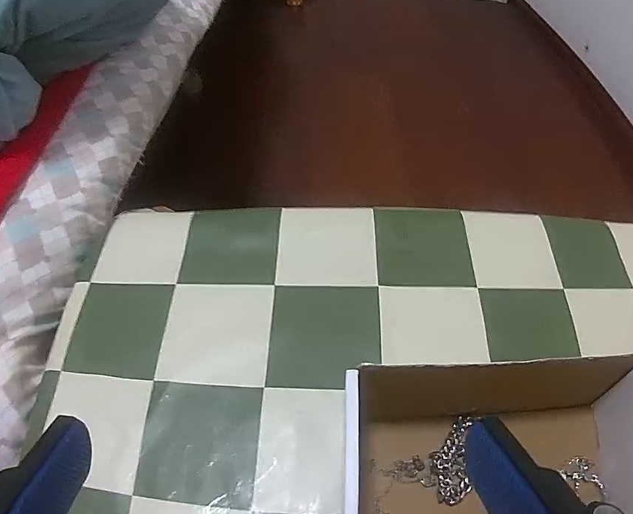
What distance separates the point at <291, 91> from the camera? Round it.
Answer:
About 1.36 m
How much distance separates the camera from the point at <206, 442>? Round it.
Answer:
About 0.26 m
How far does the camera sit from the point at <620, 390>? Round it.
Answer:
About 0.23 m
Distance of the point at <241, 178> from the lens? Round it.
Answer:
About 1.11 m
